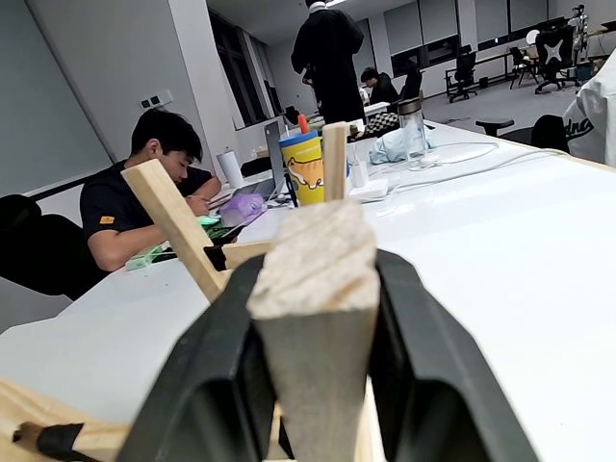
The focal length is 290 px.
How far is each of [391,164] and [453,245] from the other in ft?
1.971

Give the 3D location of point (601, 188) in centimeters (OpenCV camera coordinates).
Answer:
(46.6, -9.3, 46.9)

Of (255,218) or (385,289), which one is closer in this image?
(385,289)

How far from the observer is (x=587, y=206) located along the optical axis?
43.4 cm

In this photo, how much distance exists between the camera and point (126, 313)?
22.50 inches

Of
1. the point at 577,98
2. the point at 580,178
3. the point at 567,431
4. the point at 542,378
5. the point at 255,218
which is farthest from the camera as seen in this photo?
the point at 577,98

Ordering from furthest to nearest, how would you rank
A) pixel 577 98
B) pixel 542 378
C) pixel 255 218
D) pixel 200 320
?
pixel 577 98
pixel 255 218
pixel 542 378
pixel 200 320

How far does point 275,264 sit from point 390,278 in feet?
0.088

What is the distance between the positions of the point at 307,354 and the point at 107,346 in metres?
0.556

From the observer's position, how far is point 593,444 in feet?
0.618

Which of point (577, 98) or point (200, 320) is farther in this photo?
point (577, 98)

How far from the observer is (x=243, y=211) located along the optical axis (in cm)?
84.5

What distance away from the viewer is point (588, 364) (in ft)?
0.779

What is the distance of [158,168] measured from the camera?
5.70 inches

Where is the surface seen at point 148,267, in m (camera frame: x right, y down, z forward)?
(-0.440, 0.058, 0.780)

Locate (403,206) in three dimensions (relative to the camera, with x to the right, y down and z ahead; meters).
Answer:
(0.197, -0.085, 0.640)

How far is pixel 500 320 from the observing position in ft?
0.995

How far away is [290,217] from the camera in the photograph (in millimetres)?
84

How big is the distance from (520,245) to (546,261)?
46 mm

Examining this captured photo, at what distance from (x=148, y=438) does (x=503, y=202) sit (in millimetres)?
607

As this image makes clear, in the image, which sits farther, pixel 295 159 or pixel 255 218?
pixel 255 218

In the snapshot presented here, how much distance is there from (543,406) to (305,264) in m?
0.260

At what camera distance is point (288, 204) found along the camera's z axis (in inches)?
36.30
